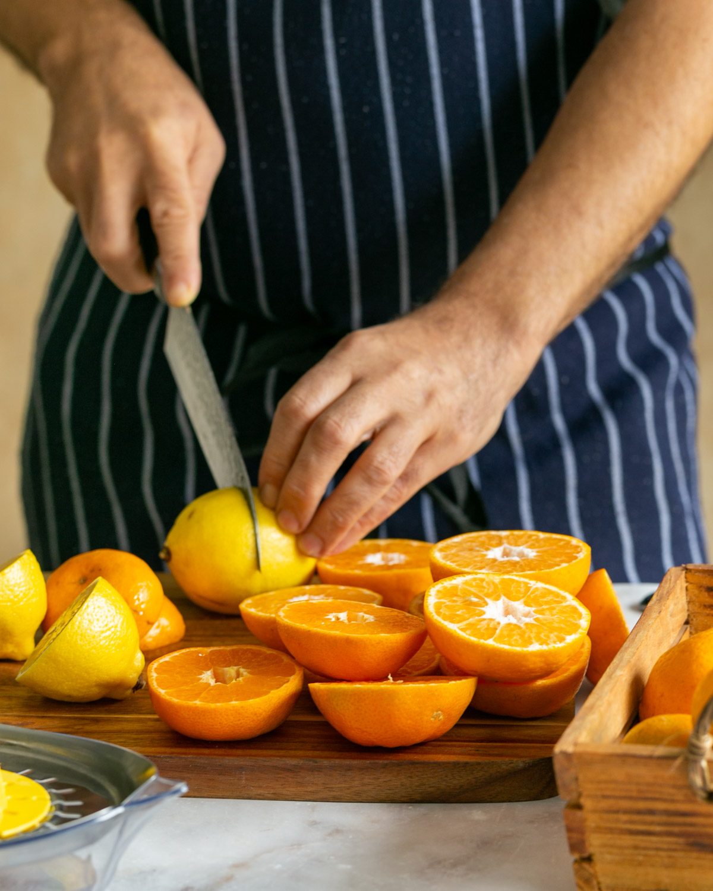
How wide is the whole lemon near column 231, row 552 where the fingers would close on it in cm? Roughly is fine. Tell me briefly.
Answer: Around 7 cm across.
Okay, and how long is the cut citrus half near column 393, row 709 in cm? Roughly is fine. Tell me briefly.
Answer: Roughly 6 cm.
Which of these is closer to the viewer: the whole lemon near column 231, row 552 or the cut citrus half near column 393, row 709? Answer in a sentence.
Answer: The cut citrus half is the nearer one.
